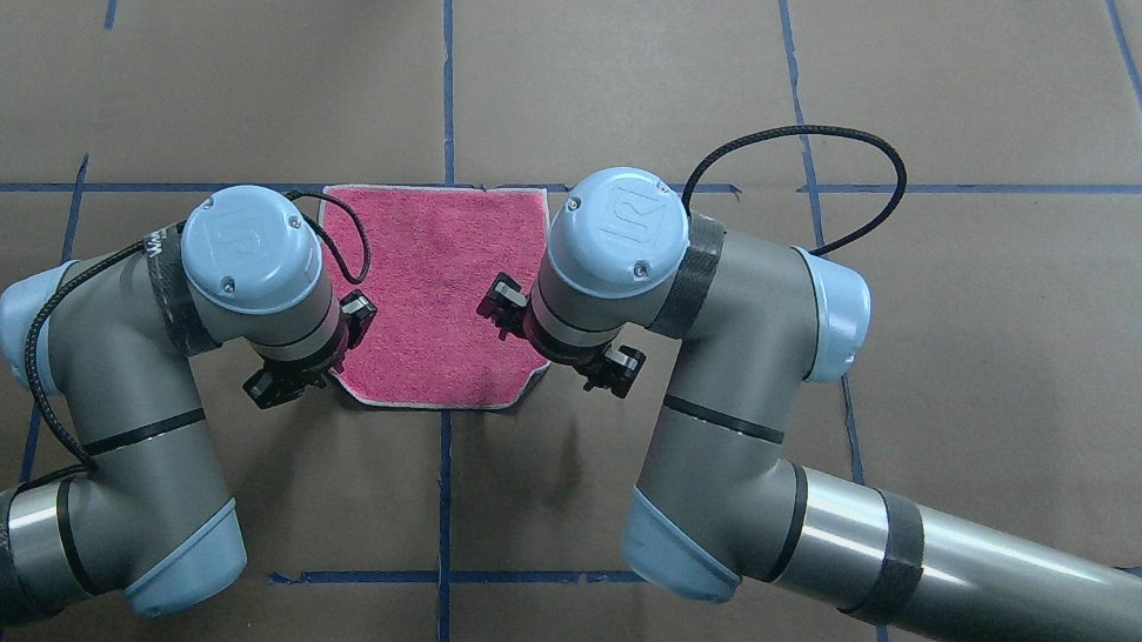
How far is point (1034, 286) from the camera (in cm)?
85.8
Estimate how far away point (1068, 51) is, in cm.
97.1
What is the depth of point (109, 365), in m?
0.49
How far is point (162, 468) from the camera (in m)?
0.49
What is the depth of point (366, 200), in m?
0.89
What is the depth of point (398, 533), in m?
0.77
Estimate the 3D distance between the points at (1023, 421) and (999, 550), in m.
0.42
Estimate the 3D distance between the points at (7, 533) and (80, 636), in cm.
32.2
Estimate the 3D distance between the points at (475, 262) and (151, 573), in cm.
46.8
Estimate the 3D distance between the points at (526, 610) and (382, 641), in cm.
13.2
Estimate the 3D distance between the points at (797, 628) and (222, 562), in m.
0.52
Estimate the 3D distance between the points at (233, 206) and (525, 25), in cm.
59.2
